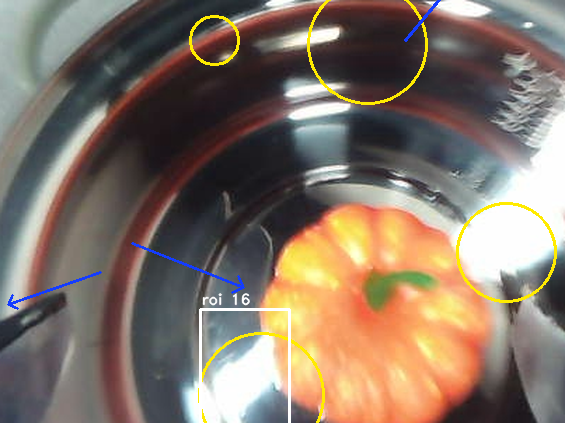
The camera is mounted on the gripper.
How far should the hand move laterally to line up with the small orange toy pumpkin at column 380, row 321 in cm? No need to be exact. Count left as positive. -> -3
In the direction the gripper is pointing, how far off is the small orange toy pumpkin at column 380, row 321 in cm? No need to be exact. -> 5
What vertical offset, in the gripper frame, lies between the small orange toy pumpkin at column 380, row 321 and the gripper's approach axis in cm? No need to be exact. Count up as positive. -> -4
